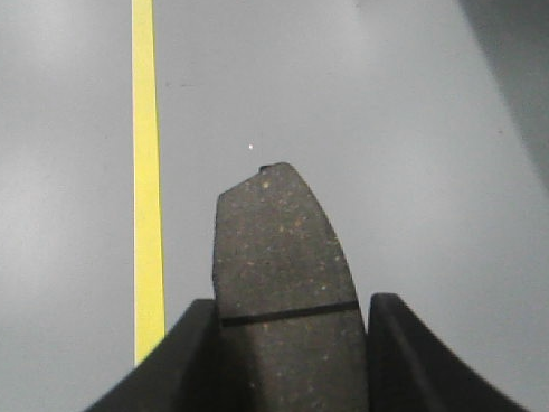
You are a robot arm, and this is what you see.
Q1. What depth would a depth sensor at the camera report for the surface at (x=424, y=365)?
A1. approximately 3.4 in

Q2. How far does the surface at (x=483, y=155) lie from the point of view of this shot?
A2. approximately 55.9 in

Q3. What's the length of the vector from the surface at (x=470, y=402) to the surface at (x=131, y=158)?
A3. approximately 49.0 in

